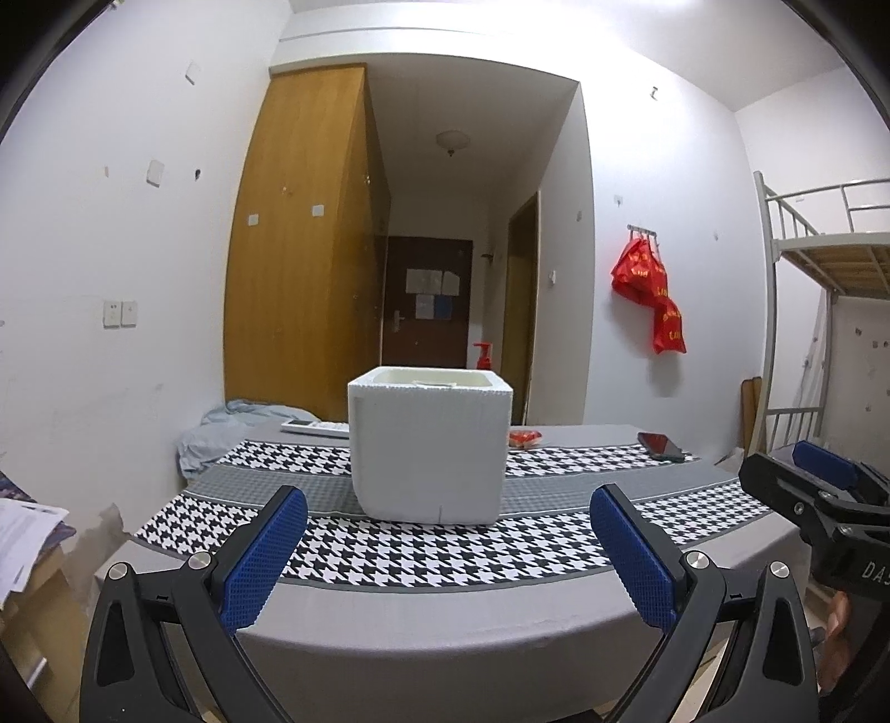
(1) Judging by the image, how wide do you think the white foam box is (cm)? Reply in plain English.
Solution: Around 16.7 cm across.
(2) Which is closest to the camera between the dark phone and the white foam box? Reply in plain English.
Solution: The white foam box is the nearer one.
